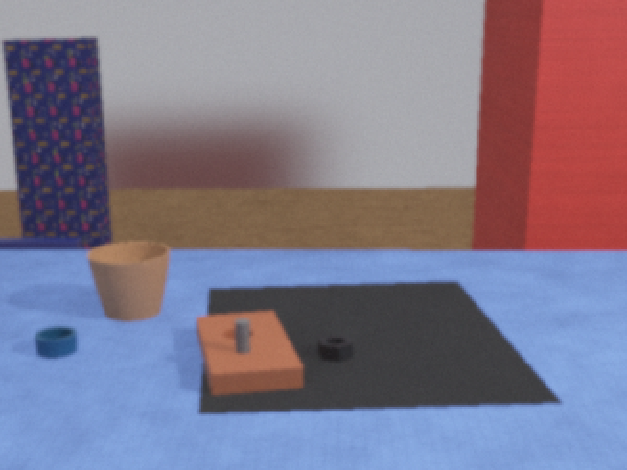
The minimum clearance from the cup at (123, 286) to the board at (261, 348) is 2.4 inches.
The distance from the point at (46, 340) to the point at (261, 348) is 7.3 inches.
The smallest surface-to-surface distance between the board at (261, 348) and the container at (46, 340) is 4.2 inches.
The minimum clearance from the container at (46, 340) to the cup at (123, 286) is 2.4 inches.
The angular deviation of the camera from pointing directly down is 76 deg.
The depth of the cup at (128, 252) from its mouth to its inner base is 2.3 inches.
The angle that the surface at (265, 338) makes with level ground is 0 deg.
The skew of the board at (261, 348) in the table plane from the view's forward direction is 13 deg.
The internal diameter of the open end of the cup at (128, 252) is 3.0 inches.
